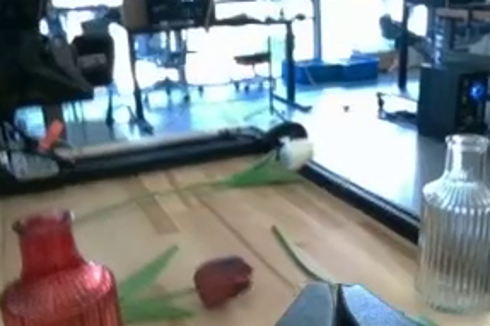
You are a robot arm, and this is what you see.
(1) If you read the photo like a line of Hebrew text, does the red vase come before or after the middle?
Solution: after
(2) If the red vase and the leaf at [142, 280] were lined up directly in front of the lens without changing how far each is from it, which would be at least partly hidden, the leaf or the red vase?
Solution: the leaf
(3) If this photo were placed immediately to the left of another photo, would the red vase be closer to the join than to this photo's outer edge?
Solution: no
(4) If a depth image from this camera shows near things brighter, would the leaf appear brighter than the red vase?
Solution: no
